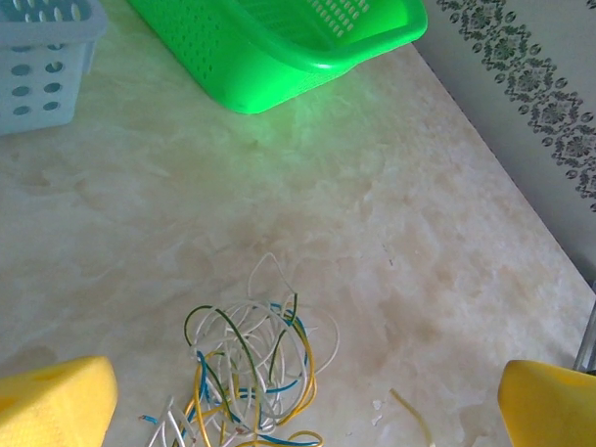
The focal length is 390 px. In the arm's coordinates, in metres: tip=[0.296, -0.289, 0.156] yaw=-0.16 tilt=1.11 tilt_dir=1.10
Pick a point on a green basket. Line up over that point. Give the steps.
Green basket: pixel (256, 53)
Going straight down, the gripper lands at: (159, 429)
Gap right in the image ~ -0.004 m
Gap up in the image ~ 0.206 m
Image right, in the arm's axes = (cos(yaw), sin(yaw)) = (cos(-0.16), sin(-0.16)) = (0.987, -0.159)
Image up, in the arm's axes = (-sin(yaw), cos(yaw)) = (0.159, 0.987)
Move = gap right * image right + gap up * image up = -0.004 * (0.987, -0.159) + 0.206 * (0.159, 0.987) = (0.029, 0.204) m
New position = tip + move = (0.296, -0.289) + (0.029, 0.204) = (0.325, -0.085) m
Length of the move = sqrt(0.029**2 + 0.204**2) = 0.206 m
Lined up before moving (within 0.02 m)? 0.206 >= 0.02, so no
